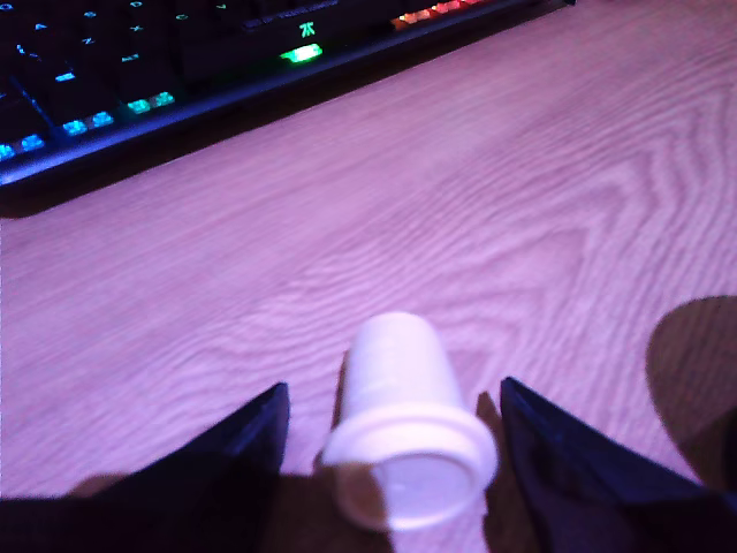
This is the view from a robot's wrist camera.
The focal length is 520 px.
The cream-white capsule near (404, 431) is how far from the camera?
Answer: 9.7 centimeters
Is it the point at (62, 436) or the keyboard near (150, 82) that's farther from the camera?
Answer: The keyboard near (150, 82)
Find the depth of the point at (278, 358).
Answer: 14.9 centimeters
Distance, the keyboard near (150, 82) to the cream-white capsule near (404, 431)?
Answer: 16.1 centimeters
how far the point at (454, 152) from the point at (31, 493)
Answer: 18.8 centimeters
depth from camera for the point at (454, 152)
Answer: 22.6 centimeters
Compute the depth of the point at (31, 493) in camera coordinates.
Answer: 12.0 centimeters
Work out which of the point at (156, 83) and the point at (260, 358) is closer to the camera.
Answer: The point at (260, 358)
